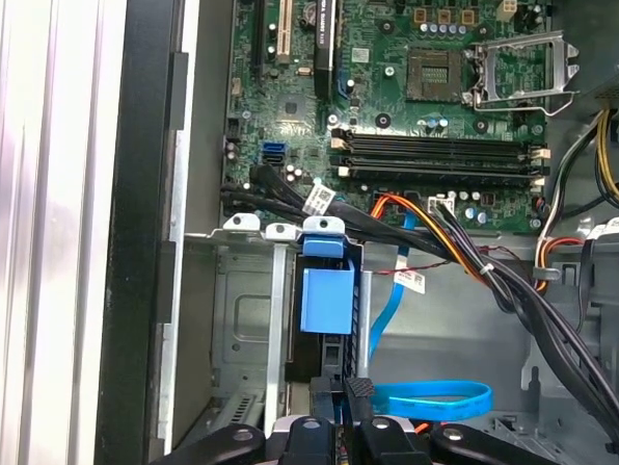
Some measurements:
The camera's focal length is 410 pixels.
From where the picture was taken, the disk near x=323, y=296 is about 17 centimeters away.
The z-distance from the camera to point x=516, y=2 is 32 centimeters.
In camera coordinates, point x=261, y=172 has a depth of 27 centimeters.
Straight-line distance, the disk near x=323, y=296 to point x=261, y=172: 13 centimeters.
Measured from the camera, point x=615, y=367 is 28 centimeters away.
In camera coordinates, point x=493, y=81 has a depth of 31 centimeters.
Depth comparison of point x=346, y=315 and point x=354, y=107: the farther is point x=354, y=107.
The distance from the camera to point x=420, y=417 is 16 centimeters.
